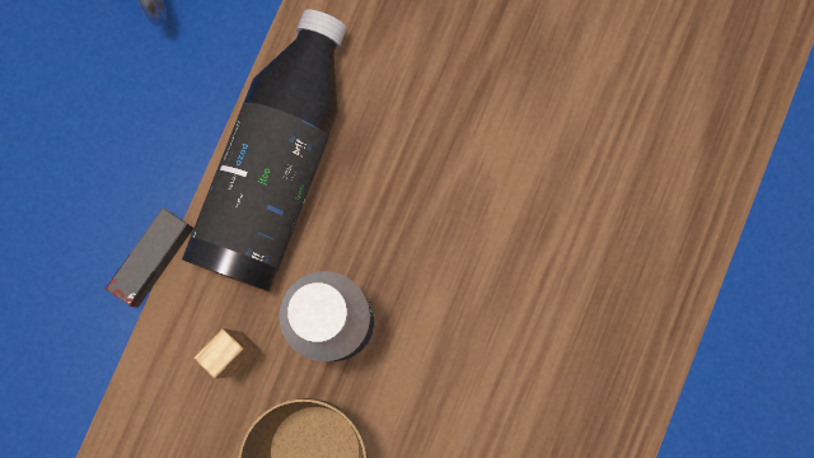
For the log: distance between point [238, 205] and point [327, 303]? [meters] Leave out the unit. 0.125
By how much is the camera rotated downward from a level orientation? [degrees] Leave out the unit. 83
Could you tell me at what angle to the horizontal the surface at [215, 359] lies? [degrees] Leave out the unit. 0
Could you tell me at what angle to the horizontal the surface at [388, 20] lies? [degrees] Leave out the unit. 0
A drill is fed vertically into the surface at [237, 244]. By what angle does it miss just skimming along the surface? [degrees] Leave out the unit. 80
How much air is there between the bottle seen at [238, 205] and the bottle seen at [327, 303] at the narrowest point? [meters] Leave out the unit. 0.019
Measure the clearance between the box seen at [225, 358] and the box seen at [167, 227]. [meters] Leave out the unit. 0.062
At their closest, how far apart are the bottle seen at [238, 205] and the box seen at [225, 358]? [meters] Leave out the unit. 0.030
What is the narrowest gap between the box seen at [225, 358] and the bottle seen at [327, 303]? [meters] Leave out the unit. 0.027
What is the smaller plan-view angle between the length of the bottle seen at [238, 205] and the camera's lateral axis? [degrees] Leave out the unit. 70
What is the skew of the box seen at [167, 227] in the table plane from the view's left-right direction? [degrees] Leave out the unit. 56
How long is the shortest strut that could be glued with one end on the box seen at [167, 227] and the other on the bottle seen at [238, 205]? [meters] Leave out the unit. 0.009
